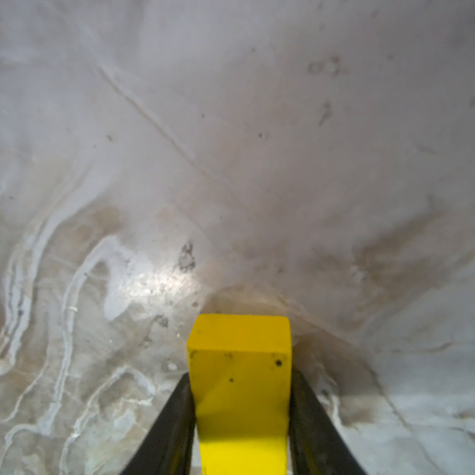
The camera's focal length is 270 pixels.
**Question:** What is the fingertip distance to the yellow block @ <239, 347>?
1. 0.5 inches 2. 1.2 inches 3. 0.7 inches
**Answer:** 2.

